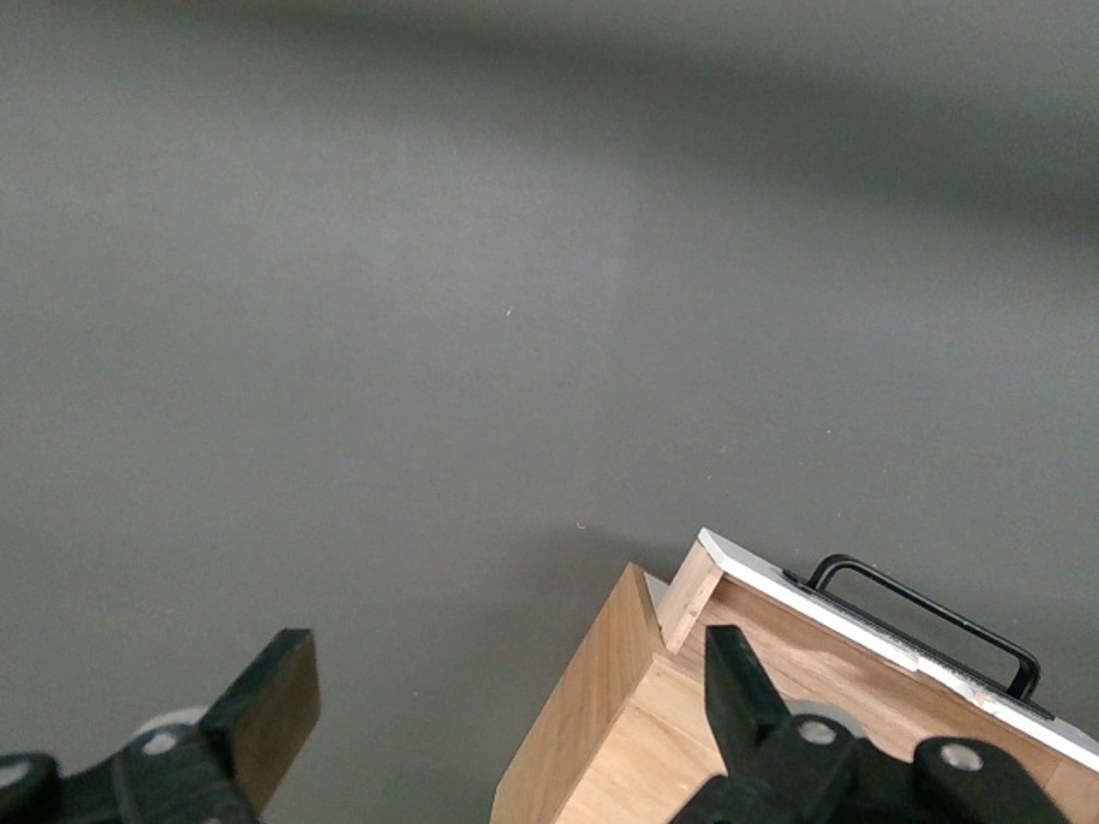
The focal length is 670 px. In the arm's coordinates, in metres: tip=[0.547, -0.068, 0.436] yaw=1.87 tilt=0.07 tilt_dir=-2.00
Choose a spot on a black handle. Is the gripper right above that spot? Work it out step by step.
Black handle: pixel (1024, 682)
Going straight down, the gripper lands at: (568, 465)
Error right in the image ≈ 0.311 m
Error up in the image ≈ -0.134 m
Image right, in the arm's axes = (cos(yaw), sin(yaw)) = (cos(1.87), sin(1.87)) = (-0.295, 0.956)
Image up, in the arm's axes = (-sin(yaw), cos(yaw)) = (-0.956, -0.295)
Move = error right × image right + error up × image up = 0.311 × (-0.295, 0.956) + (-0.134) × (-0.956, -0.295) = (0.036, 0.337) m
Target = tip + move = (0.547, -0.068) + (0.036, 0.337) = (0.583, 0.269) m
Distance to move = √(0.036² + 0.337²) = 0.339 m
Lined up (within 0.02 m)? 0.339 ≥ 0.02, so no
